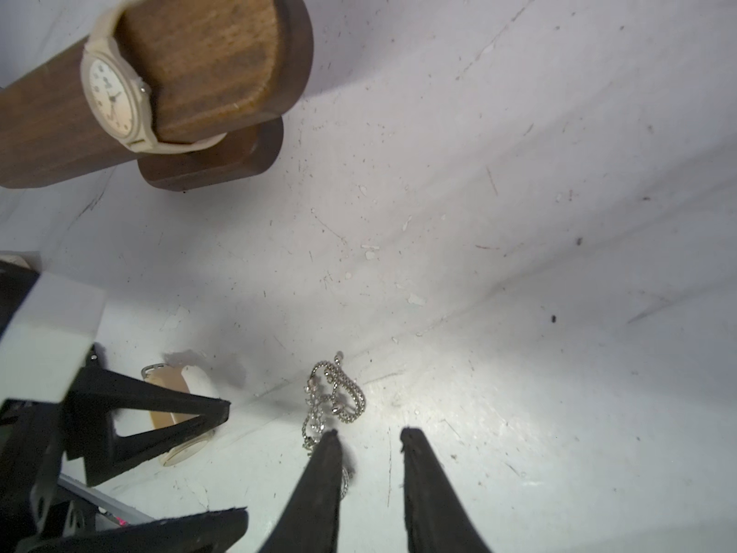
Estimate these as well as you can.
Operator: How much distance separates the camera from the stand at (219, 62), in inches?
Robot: 4.5
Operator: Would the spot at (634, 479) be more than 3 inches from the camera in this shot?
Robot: yes
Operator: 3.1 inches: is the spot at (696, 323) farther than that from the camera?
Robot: yes
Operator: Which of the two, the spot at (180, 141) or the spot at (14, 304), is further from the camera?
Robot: spot at (180, 141)
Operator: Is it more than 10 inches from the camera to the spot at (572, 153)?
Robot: no
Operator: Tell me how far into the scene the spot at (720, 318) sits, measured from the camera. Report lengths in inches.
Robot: 4.8
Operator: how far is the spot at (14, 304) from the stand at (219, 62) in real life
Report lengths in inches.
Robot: 3.9
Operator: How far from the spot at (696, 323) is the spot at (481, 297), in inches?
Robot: 3.2
